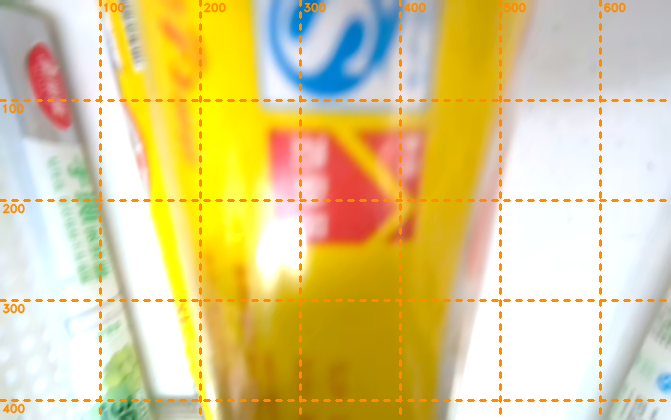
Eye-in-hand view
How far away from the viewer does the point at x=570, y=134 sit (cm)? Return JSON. {"result_cm": 20.7}
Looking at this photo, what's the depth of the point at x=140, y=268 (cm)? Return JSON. {"result_cm": 27.1}
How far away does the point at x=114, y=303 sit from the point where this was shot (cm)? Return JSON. {"result_cm": 26.7}
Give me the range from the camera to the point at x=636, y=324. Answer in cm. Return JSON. {"result_cm": 21.0}
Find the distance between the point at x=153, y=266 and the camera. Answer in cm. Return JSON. {"result_cm": 26.9}
